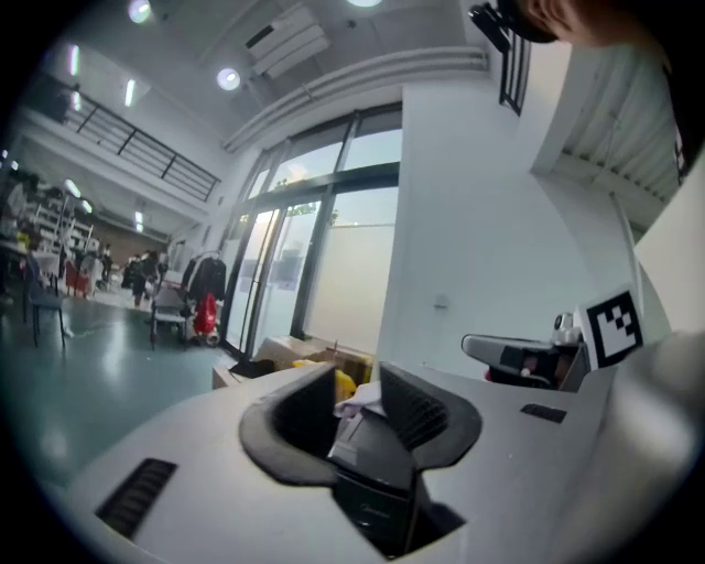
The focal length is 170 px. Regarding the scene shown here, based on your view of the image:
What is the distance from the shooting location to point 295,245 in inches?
79.52

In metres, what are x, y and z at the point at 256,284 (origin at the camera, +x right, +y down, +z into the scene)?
(-1.354, 0.084, 2.082)

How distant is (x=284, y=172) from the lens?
108.28 inches

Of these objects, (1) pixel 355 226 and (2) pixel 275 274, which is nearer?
(1) pixel 355 226

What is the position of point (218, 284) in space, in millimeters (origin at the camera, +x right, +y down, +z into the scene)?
(-2134, 97, 2182)

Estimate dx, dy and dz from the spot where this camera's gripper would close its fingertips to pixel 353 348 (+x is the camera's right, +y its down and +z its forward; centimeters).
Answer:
(-3.2, 59.6, 136.8)

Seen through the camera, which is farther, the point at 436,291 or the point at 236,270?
the point at 236,270

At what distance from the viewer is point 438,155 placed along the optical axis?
121.6 cm

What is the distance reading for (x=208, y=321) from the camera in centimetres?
187.0

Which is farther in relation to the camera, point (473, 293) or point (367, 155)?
point (367, 155)

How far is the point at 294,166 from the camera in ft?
8.767

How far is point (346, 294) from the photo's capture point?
1.632 metres

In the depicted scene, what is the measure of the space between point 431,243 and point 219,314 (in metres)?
3.124

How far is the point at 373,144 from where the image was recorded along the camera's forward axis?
206.3cm

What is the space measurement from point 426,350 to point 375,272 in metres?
0.831

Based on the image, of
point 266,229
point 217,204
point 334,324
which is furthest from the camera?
point 217,204

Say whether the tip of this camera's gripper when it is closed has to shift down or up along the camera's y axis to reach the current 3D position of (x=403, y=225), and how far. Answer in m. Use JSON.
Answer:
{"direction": "up", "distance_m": 0.455}

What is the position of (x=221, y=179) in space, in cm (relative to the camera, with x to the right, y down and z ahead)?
(-366.9, -274.0, 345.9)

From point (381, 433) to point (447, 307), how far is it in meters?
0.887

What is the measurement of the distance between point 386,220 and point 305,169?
192.8 cm

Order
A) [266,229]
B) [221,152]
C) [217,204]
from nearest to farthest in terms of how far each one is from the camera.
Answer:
[266,229], [217,204], [221,152]

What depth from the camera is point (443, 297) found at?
3.298ft

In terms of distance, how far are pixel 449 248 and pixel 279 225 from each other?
2174 mm

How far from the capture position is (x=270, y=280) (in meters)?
2.040

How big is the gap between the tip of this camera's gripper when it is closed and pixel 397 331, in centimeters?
102.9

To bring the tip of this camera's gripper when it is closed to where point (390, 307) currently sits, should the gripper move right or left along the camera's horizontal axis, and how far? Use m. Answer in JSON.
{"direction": "right", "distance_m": 0.225}

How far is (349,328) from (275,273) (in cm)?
121.2
